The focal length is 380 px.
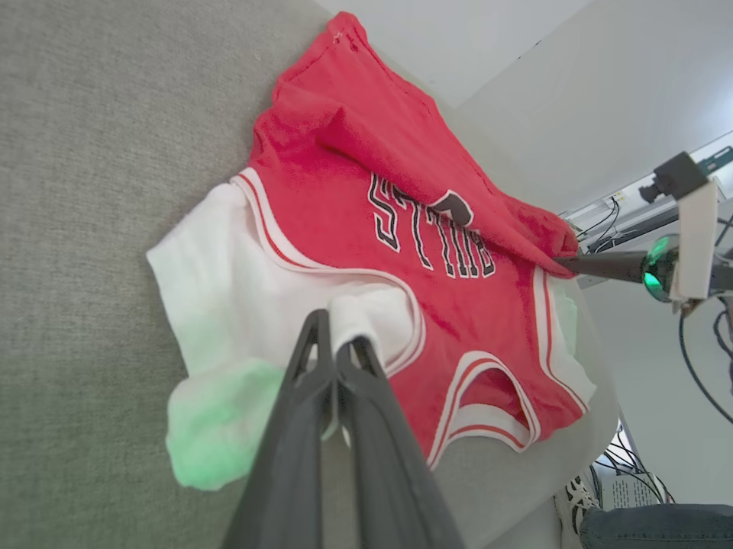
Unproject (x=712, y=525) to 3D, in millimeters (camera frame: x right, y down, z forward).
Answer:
(671, 489, 749)

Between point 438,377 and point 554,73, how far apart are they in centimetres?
76.1

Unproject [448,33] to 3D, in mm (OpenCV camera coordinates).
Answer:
(133, -390, 600)

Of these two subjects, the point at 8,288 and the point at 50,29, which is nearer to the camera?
the point at 8,288

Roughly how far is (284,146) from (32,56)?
0.122m

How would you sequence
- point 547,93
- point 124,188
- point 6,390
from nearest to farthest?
point 6,390, point 124,188, point 547,93

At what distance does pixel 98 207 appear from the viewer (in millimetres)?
142

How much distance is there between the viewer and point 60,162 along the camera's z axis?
0.138 metres

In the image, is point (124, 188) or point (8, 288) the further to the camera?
point (124, 188)

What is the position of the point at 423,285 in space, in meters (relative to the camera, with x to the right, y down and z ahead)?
(0.040, 0.007, 0.272)

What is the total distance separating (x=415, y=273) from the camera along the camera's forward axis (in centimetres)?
27.2

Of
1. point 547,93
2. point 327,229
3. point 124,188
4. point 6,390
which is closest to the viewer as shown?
point 6,390

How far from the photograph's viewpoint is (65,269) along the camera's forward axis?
12.8 centimetres

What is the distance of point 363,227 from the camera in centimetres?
24.1

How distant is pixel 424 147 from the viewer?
0.325m

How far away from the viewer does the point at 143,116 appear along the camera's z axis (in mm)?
168

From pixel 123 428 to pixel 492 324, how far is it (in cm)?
26.6

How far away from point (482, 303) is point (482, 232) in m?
0.073

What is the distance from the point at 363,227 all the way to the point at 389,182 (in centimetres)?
5.8

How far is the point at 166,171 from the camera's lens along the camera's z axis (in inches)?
6.55

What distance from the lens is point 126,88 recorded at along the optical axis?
0.168 m

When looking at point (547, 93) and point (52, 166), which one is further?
point (547, 93)

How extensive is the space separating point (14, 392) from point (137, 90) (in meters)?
0.143
